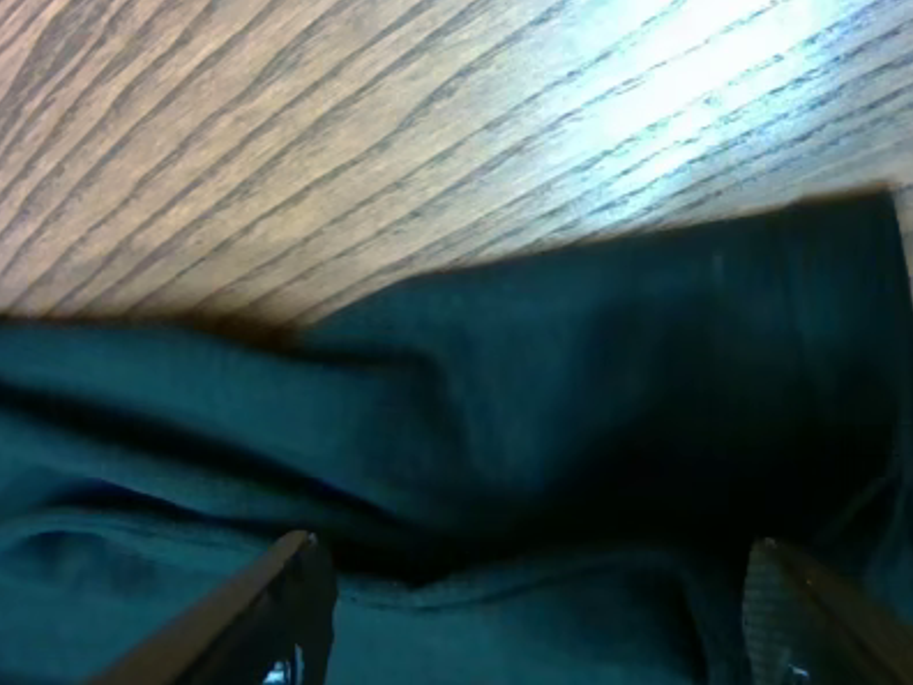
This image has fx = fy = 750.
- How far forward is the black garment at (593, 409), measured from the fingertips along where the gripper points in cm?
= 7.6
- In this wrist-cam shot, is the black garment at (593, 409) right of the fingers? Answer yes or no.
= Yes
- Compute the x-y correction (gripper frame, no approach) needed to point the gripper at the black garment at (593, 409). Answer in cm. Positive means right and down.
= 1.3, 2.4
